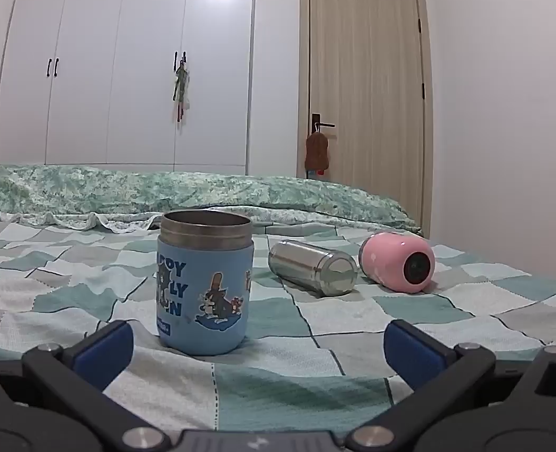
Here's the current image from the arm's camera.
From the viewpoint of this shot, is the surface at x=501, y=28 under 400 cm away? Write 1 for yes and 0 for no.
1

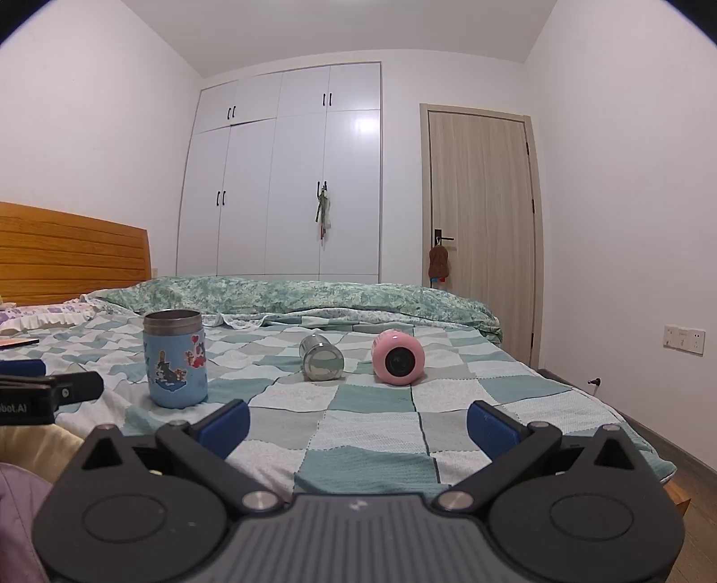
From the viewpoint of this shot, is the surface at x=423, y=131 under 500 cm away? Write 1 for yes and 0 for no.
1

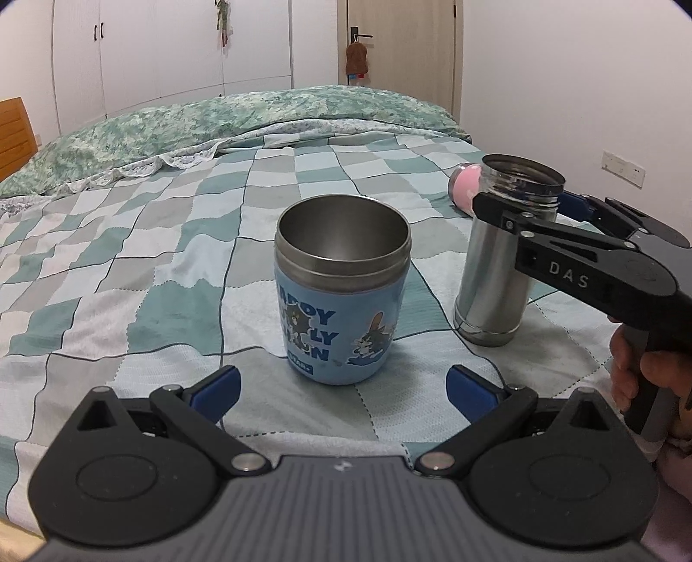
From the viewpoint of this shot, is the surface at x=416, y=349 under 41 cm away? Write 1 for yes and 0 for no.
1

